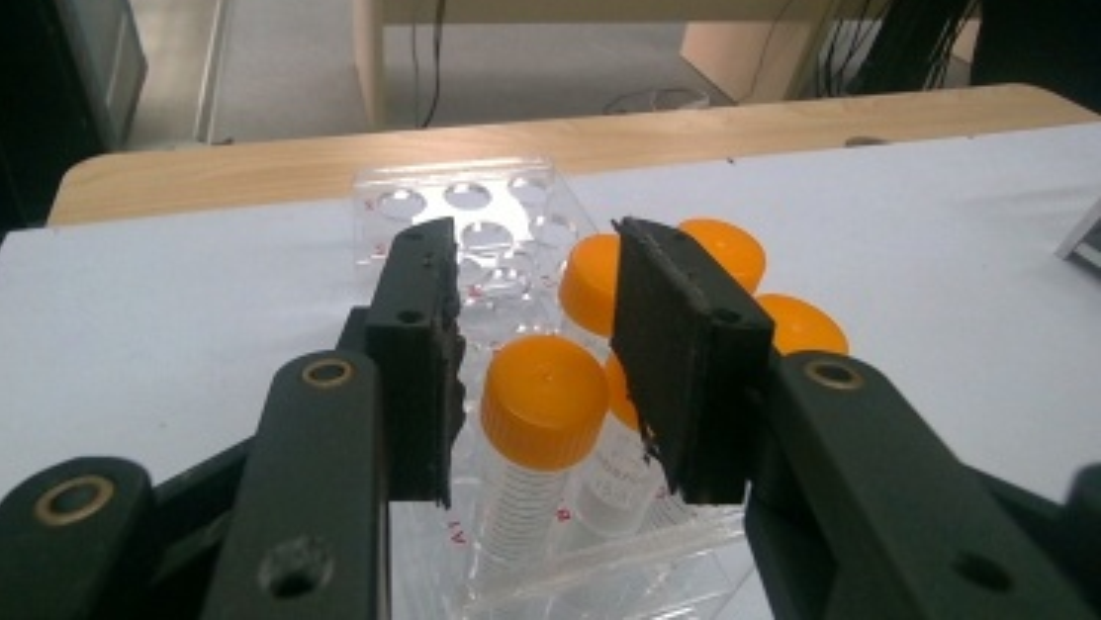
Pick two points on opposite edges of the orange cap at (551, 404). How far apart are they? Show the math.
Physical size ≈ 1.9 cm
Opposite edges: (487, 383), (600, 421)
Size in the image = sqrt((600 - 487)^2 + (421 - 383)^2) = 119 px
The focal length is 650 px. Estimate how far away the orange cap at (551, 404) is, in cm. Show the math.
Depth = focal length * physical size / size in the image = 650 * 1.9 / 119 = 10.4 cm
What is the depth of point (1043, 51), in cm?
115.2
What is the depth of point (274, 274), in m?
0.298
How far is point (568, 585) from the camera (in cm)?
13.3
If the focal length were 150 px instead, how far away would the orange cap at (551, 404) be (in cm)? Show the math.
Depth = focal length * physical size / size in the image = 150 * 1.9 / 119 = 2.4 cm
